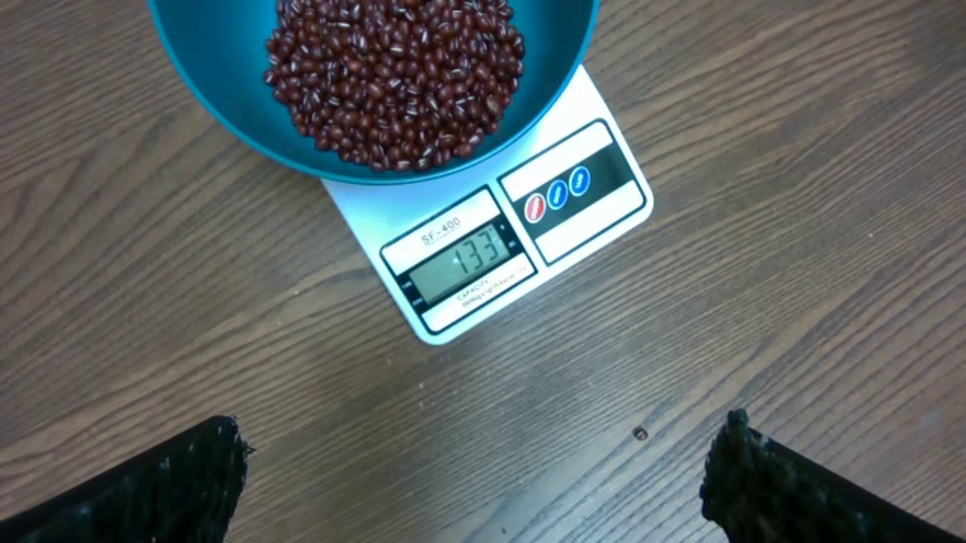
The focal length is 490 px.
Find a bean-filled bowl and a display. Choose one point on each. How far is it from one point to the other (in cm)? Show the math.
Bean-filled bowl: pixel (378, 91), depth ≈ 21.9 cm
Display: pixel (480, 251), depth ≈ 26.5 cm
Offset across the image ≈ 8.3 cm
Depth offset = 26.5 - 21.9 = 4.6 cm
Distance = √(offset across the image² + depth offset²) = √(8.3² + 4.6²) = 9.5 cm
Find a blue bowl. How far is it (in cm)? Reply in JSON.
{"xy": [213, 30], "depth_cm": 20.5}
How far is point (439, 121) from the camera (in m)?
0.224
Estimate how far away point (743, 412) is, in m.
0.292
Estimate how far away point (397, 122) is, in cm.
22.2
